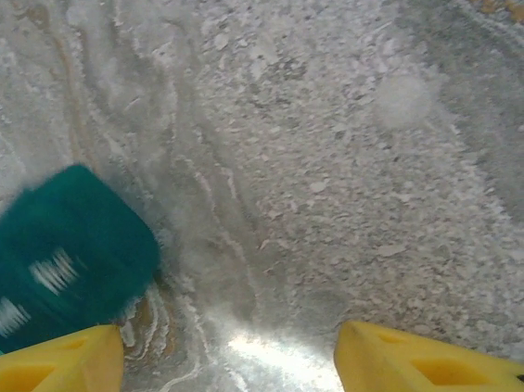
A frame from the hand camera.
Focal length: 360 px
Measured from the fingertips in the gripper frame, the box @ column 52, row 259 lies 4.8 centimeters to the left, 1.7 centimeters up and 1.1 centimeters forward.
